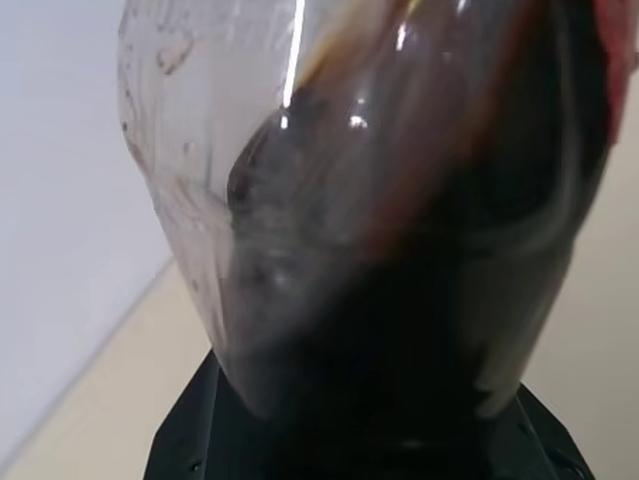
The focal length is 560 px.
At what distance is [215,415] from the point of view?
0.066 metres

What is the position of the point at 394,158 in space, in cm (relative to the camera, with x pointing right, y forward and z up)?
(0.9, 6.8, 1.0)

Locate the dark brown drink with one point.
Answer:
[432,270]

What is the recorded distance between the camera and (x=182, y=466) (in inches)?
2.38

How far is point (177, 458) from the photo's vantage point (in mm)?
61

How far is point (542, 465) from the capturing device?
0.064 metres

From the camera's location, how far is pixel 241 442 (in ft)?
0.207

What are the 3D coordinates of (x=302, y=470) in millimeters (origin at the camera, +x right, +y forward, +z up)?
(-2, 64, -27)

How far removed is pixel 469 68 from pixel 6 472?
0.595 metres

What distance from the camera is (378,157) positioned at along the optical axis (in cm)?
6.8

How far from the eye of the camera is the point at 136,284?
619 millimetres

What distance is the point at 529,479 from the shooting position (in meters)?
0.062
